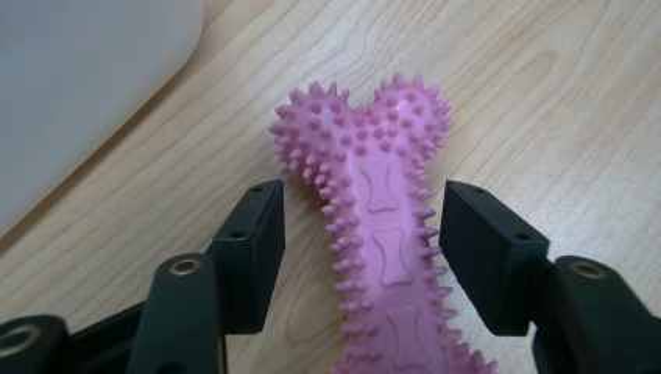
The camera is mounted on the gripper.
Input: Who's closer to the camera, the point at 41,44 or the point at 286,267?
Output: point at 41,44
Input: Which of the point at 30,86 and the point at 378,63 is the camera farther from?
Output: point at 378,63
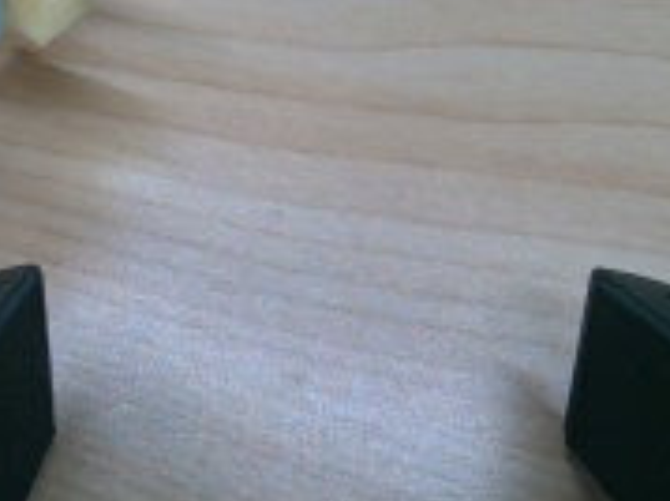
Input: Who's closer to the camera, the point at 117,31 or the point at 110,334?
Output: point at 110,334
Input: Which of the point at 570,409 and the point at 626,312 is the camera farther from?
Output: point at 570,409
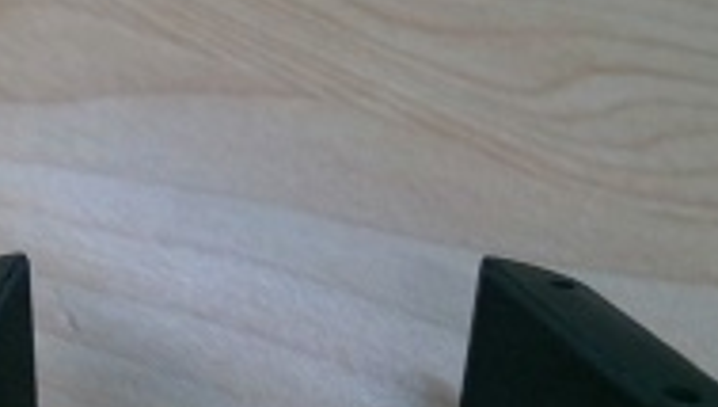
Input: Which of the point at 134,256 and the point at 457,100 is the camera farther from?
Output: point at 457,100
